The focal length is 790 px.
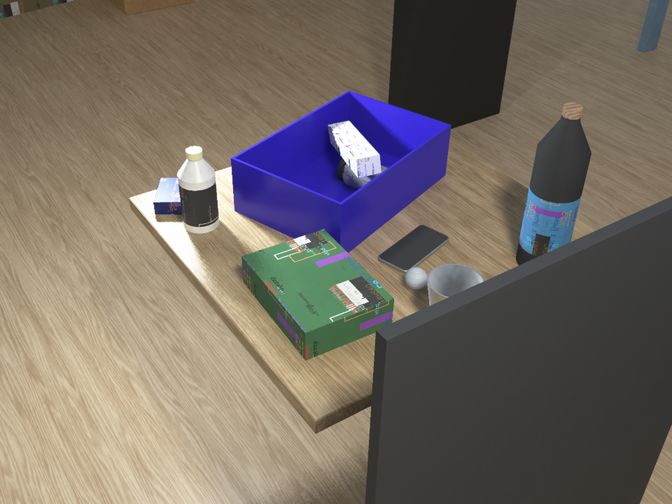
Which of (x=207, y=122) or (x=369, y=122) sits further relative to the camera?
(x=207, y=122)

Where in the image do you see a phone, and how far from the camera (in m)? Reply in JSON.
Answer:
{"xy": [413, 248], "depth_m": 1.451}

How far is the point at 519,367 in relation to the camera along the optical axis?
3.446 feet

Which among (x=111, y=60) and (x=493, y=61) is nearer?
(x=493, y=61)

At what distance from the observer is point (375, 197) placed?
57.38 inches

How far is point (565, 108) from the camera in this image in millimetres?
1250

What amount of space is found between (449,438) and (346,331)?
10.49 inches

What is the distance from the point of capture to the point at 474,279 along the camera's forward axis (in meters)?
1.268

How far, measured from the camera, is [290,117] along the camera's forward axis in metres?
3.446

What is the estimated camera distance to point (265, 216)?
1.506 m

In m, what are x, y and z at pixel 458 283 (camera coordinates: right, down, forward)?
(0.202, 0.052, 1.289)

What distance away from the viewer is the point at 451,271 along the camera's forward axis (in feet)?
4.201

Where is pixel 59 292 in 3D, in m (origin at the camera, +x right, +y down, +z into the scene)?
(-0.867, 0.128, 2.459)

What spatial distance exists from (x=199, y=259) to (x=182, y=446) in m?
0.745

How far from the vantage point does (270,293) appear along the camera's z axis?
1270 mm

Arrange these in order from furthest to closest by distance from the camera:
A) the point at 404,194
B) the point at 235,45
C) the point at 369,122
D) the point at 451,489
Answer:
the point at 235,45 > the point at 369,122 > the point at 404,194 > the point at 451,489

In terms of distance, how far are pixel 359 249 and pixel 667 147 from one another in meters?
2.303

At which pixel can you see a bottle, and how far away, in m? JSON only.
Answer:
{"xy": [198, 193], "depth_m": 1.441}

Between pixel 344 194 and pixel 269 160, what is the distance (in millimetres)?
167
